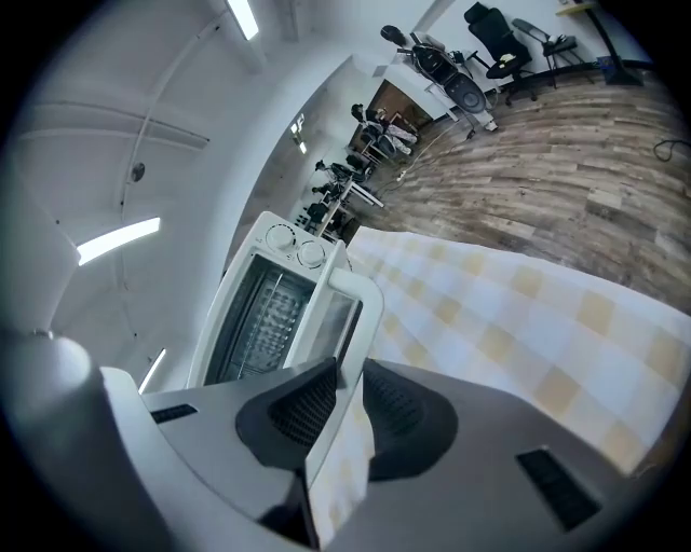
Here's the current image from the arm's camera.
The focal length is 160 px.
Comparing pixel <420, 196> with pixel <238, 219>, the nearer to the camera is pixel <420, 196>.
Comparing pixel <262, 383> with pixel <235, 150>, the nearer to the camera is pixel <262, 383>.
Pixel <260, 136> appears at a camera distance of 6.7 ft.
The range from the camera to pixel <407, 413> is 0.2 ft.
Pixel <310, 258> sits 0.9 ft from the camera.
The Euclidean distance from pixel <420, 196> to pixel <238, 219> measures 10.0 ft.
